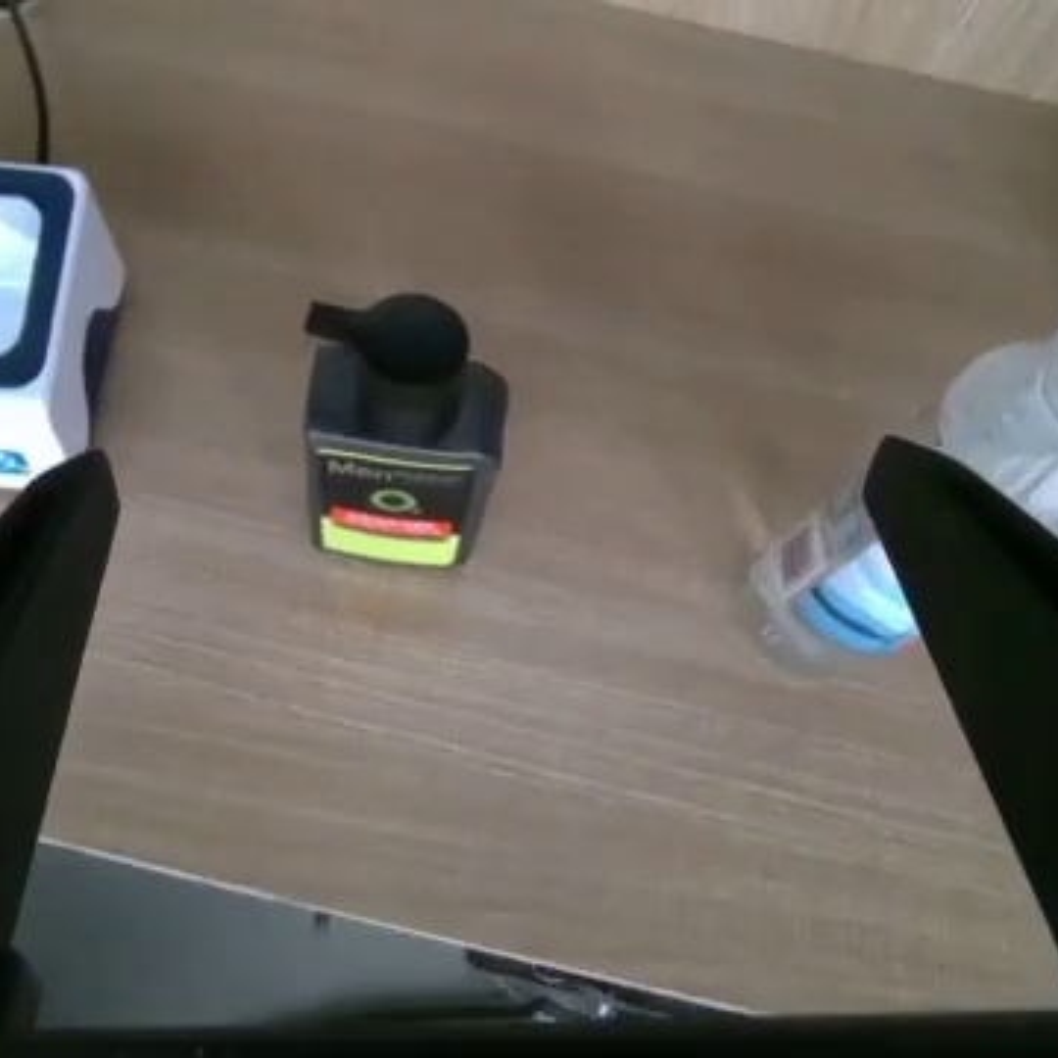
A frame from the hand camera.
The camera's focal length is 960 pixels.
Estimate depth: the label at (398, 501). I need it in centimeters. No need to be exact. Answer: Around 34 centimeters.
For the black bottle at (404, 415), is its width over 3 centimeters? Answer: Yep
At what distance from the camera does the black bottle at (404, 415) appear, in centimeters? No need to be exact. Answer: The black bottle at (404, 415) sits about 30 centimeters away.
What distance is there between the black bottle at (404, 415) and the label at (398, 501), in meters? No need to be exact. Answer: 0.05 meters
